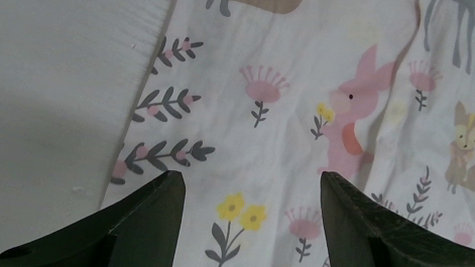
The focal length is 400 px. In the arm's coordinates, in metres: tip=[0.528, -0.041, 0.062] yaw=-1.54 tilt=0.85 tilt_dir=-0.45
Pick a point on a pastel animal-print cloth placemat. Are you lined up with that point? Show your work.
Pastel animal-print cloth placemat: at (344, 38)
Going straight down, the gripper lands at: (212, 158)
Error right in the image ≈ 0.073 m
Error up in the image ≈ 0.057 m
Image right, in the arm's axes = (cos(yaw), sin(yaw)) = (cos(-1.54), sin(-1.54)) = (0.031, -1.000)
Image up, in the arm's axes = (-sin(yaw), cos(yaw)) = (1.000, 0.031)
Move = error right * image right + error up * image up = 0.073 * (0.031, -1.000) + 0.057 * (1.000, 0.031) = (0.059, -0.071) m
Goal = tip + move = (0.528, -0.041) + (0.059, -0.071) = (0.587, -0.112) m
Distance to move = sqrt(0.059^2 + (-0.071)^2) = 0.092 m
Lined up (within 0.02 m)? 0.092 >= 0.02, so no
